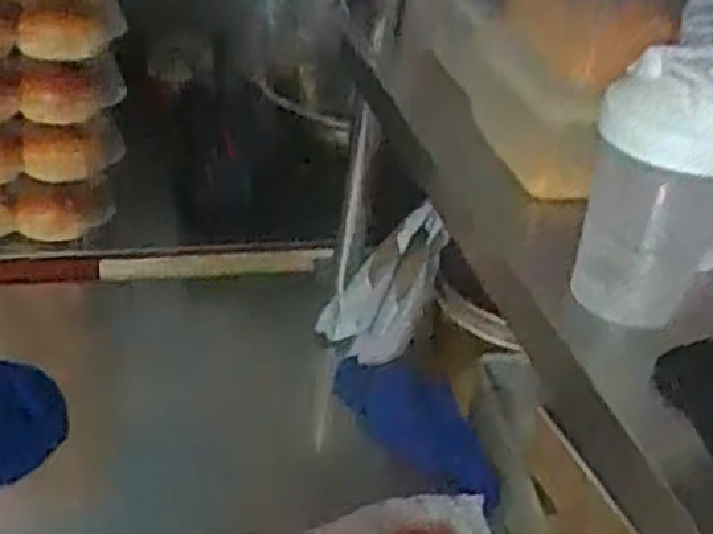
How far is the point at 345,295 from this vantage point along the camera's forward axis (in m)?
1.098

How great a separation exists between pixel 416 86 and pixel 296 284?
32.6 cm

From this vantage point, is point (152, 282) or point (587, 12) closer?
point (587, 12)

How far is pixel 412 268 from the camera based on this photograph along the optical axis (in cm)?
100.9

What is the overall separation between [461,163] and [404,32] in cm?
18.4

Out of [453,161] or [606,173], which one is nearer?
[606,173]

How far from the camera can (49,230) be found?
111.9cm

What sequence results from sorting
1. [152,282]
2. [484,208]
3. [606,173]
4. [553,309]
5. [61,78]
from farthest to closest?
[152,282], [61,78], [484,208], [553,309], [606,173]

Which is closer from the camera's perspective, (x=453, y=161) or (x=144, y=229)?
(x=453, y=161)

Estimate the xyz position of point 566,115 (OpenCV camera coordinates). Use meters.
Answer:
(0.154, -0.112, 0.753)

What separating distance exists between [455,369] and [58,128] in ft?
1.642

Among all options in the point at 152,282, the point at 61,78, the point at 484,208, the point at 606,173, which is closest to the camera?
the point at 606,173

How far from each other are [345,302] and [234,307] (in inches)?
7.20

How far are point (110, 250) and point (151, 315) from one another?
9.4cm

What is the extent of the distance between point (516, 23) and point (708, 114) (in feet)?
0.866

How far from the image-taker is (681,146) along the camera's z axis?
1.942 feet

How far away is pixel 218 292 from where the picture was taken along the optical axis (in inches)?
47.35

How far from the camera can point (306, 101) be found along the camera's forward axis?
4.327ft

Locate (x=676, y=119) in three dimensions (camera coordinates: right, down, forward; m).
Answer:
(0.182, -0.084, 0.589)

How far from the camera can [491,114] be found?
85.8 cm

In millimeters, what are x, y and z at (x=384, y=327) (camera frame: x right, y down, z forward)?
(29, 63, 1050)

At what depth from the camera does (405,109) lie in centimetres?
105.0

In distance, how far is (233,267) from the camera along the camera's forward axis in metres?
1.203
